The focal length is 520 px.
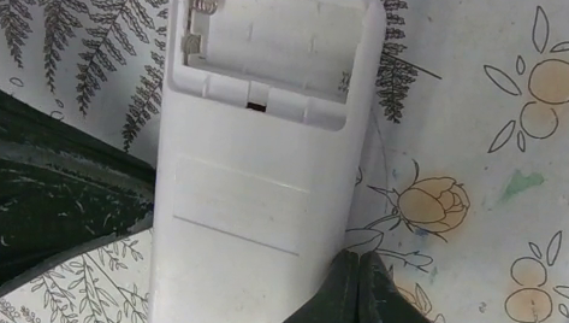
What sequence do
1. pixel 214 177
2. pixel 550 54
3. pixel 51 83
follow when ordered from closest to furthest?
pixel 550 54, pixel 214 177, pixel 51 83

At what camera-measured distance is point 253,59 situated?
0.138 meters

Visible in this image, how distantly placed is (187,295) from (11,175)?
0.054 meters

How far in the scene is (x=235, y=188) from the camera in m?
0.139

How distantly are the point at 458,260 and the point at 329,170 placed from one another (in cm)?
4.6

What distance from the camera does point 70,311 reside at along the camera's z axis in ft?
0.645

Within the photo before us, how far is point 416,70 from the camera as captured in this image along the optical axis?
133 mm

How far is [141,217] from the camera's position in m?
0.155

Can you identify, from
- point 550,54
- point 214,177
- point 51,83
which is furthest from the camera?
point 51,83

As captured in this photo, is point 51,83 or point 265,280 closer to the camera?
point 265,280

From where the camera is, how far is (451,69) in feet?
0.424

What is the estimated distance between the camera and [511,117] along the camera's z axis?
4.96 inches

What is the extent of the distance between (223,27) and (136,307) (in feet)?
0.336

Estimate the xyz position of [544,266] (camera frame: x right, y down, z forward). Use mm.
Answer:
(70, 28, 130)

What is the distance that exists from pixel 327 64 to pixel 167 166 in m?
0.051

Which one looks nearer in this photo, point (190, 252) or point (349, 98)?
point (349, 98)

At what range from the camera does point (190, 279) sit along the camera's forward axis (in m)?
0.150

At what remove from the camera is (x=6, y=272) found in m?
0.138

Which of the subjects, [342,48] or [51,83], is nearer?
[342,48]

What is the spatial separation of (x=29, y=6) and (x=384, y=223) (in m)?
0.125

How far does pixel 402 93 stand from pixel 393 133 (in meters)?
0.011

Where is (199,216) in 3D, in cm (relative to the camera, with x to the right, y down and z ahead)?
(-2.3, 1.5, 14.5)

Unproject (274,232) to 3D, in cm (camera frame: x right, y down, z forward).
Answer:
(-0.2, 1.9, 13.8)
